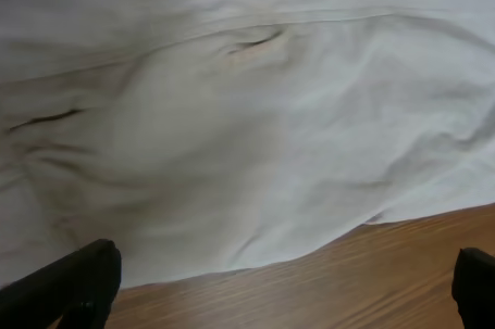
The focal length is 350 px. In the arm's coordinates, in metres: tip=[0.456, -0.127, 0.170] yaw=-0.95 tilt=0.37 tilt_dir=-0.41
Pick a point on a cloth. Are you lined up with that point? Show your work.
Cloth: pixel (224, 97)
Going straight down, the gripper lands at: (212, 119)
Offset right in the image ≈ 0.009 m
Offset up in the image ≈ 0.016 m
Image right, in the arm's axes = (cos(yaw), sin(yaw)) = (cos(-0.95), sin(-0.95)) = (0.582, -0.813)
Image up, in the arm's axes = (-sin(yaw), cos(yaw)) = (0.813, 0.582)
Move = offset right * image right + offset up * image up = 0.009 * (0.582, -0.813) + 0.016 * (0.813, 0.582) = (0.018, 0.002) m
New position = tip + move = (0.456, -0.127) + (0.018, 0.002) = (0.474, -0.125) m
Length of the move = sqrt(0.018^2 + 0.002^2) = 0.018 m
Lined up (within 0.02 m)? 0.018 < 0.02, so yes
